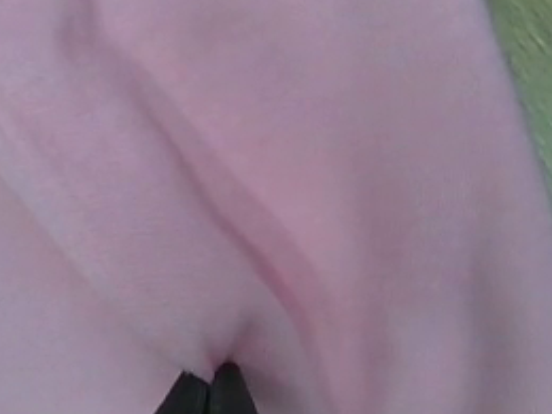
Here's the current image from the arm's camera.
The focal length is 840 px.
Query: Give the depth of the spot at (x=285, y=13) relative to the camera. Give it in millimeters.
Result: ~140 millimeters
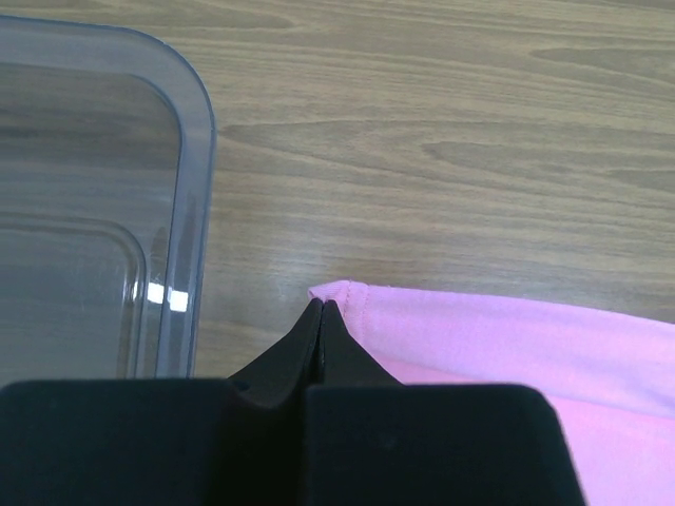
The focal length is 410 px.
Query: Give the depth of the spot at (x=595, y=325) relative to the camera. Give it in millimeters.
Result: ~235 millimeters
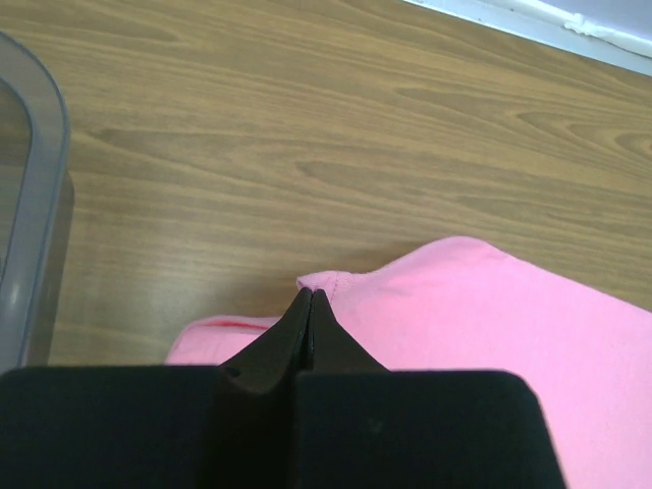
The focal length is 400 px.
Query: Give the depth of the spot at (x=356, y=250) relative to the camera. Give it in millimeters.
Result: ~258 millimeters
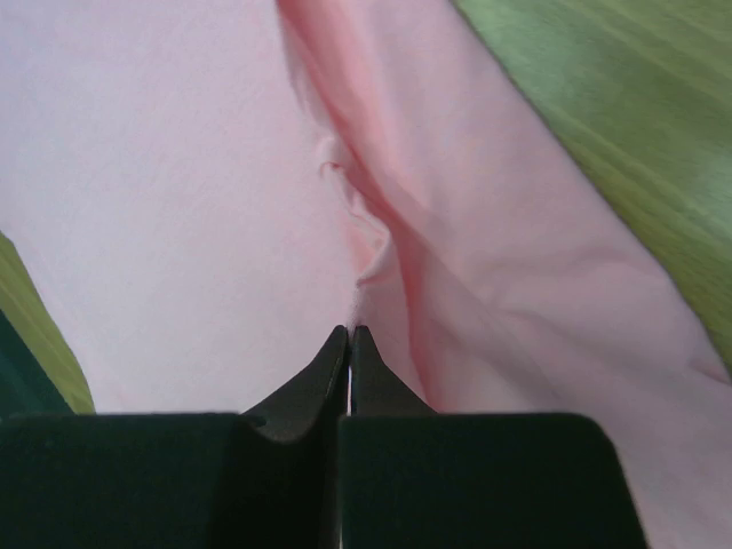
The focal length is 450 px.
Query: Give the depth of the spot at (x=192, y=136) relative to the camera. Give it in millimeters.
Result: ~225 millimeters
